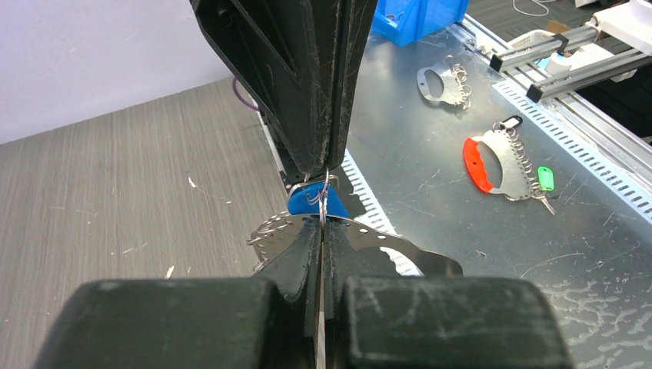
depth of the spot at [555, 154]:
557 millimeters
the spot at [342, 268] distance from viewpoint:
88 millimeters
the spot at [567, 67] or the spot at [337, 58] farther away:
the spot at [567, 67]
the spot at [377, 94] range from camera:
690 millimeters
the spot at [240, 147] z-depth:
632 millimeters
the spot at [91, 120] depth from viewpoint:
727 millimeters
